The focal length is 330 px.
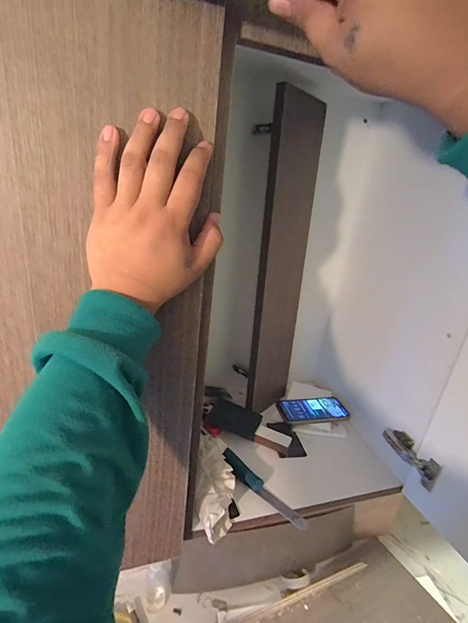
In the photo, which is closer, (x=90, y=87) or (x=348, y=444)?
(x=90, y=87)

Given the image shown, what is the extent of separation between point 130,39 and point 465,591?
1.594 meters

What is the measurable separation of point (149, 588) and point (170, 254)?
108.4cm

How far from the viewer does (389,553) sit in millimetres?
1086

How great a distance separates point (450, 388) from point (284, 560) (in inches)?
34.30

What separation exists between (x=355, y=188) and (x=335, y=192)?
0.048 m

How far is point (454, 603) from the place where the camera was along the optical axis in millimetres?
1016

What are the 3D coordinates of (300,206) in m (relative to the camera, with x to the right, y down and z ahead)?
(0.140, -0.223, 0.693)

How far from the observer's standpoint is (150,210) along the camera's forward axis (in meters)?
0.259

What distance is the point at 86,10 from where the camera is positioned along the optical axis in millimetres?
237

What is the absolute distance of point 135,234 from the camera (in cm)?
26.3

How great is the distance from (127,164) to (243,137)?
0.466 meters

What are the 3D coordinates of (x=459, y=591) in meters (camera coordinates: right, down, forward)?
(0.725, 0.900, 1.048)

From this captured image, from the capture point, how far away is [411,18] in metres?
0.171

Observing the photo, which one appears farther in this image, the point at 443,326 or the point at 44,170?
the point at 443,326

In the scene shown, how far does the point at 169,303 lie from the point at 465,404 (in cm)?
47.9

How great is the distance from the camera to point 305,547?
42.30 inches

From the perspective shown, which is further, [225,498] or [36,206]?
[225,498]

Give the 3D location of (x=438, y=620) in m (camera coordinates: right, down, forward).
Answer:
(0.585, 0.886, 0.933)

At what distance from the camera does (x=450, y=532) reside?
1.802 ft

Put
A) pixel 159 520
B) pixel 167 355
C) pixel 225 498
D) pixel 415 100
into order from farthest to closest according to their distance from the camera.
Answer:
pixel 225 498 > pixel 159 520 > pixel 167 355 > pixel 415 100

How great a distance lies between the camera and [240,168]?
680mm

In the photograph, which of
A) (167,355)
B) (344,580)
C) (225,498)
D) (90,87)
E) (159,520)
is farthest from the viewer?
(344,580)
